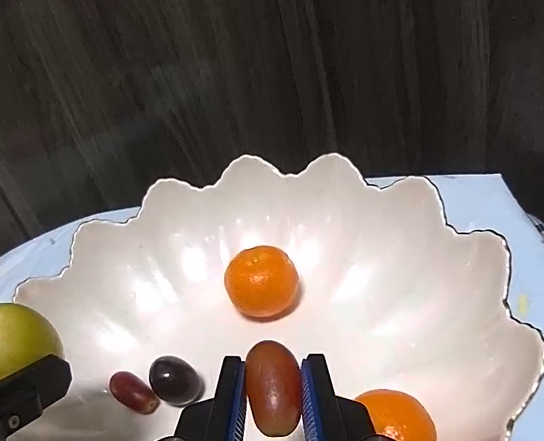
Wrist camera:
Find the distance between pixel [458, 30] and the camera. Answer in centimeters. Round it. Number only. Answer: 32
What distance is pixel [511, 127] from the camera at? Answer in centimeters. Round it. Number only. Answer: 32
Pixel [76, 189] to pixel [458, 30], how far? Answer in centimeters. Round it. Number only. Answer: 44
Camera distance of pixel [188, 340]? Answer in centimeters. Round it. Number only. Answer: 25
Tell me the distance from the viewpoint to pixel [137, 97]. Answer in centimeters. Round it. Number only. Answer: 45
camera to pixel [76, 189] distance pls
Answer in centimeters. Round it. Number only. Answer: 46
